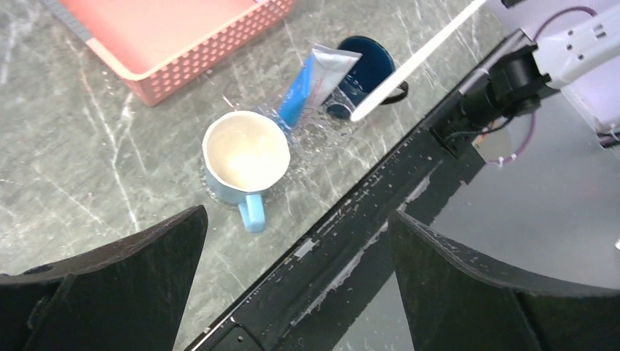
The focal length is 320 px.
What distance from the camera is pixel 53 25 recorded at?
0.392m

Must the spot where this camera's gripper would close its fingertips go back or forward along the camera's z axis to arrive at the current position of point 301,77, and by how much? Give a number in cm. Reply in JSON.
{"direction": "forward", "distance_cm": 16.0}

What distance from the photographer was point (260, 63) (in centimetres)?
46.7

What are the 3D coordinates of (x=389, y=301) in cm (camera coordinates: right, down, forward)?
(10.9, 16.8, 42.6)

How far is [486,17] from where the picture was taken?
66.3 centimetres

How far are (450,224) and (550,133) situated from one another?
1.105ft

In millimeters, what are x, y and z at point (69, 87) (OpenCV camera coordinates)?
(-291, -109, 379)

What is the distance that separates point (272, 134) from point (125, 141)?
0.194 metres

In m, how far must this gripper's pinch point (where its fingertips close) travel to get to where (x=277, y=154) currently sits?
0.191

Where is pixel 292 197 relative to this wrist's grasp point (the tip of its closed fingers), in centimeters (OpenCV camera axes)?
(-1.7, 0.9, 27.9)

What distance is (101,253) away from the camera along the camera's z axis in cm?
8.9

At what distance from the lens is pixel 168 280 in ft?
0.361

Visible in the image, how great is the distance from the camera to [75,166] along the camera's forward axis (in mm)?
359

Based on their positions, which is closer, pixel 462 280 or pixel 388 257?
pixel 462 280

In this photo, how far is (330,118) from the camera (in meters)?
0.478

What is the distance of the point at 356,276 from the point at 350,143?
19.1 cm

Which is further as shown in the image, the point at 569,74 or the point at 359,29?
the point at 359,29

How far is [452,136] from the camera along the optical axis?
1.731 ft

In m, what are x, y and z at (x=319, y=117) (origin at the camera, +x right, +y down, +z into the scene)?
(0.016, -0.090, 0.471)

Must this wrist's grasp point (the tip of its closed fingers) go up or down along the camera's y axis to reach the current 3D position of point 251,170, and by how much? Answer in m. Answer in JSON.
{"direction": "up", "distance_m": 0.026}

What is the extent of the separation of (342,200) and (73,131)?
34.8cm

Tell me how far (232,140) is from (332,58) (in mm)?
138

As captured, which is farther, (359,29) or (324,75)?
(359,29)

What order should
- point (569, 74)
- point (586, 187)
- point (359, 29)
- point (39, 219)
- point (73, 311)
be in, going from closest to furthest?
point (73, 311) → point (39, 219) → point (569, 74) → point (359, 29) → point (586, 187)

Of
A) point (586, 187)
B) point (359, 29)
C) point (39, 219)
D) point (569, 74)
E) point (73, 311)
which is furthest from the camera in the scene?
point (586, 187)

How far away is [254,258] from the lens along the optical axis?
392mm

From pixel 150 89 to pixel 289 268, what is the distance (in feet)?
0.886
